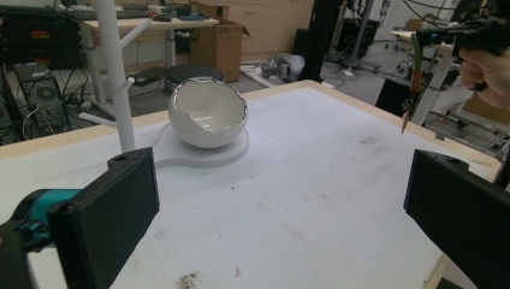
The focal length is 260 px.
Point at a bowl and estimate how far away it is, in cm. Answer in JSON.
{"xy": [207, 111], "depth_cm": 50.0}
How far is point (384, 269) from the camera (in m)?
0.32
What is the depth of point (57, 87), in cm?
146.8
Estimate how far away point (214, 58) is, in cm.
237.8
